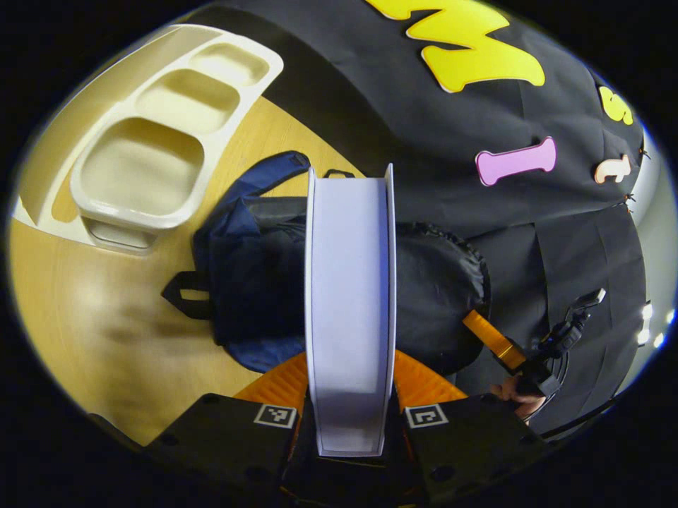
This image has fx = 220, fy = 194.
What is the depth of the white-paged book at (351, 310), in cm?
9.5
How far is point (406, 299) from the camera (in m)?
0.273
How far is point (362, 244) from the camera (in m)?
0.096
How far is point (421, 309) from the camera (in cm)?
27.2
